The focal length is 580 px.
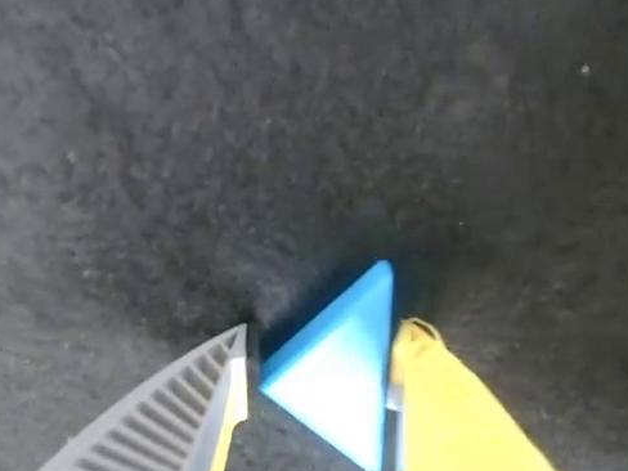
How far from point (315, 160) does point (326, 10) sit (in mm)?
27

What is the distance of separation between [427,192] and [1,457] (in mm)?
124

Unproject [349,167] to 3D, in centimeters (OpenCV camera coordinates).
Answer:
(0.7, -1.3, 11.7)

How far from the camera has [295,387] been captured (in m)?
0.128

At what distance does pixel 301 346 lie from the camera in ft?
0.419

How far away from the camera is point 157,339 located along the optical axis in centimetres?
13.3

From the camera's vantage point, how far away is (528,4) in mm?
106

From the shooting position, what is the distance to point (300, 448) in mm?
142

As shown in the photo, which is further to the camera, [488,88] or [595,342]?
[595,342]

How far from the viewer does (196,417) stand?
0.317ft

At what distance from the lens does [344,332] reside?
0.405 ft

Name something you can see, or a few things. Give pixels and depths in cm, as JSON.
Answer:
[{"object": "small blue triangle", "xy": [336, 367], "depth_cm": 12.7}]

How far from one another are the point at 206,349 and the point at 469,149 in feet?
0.211

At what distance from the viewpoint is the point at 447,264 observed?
12.7 centimetres

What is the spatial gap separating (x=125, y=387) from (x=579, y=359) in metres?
0.107

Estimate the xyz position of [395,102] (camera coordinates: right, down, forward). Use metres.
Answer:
(0.015, -0.025, 0.112)

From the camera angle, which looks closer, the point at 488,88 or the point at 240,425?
the point at 488,88

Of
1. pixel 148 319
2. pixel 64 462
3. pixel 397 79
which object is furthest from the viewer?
pixel 148 319
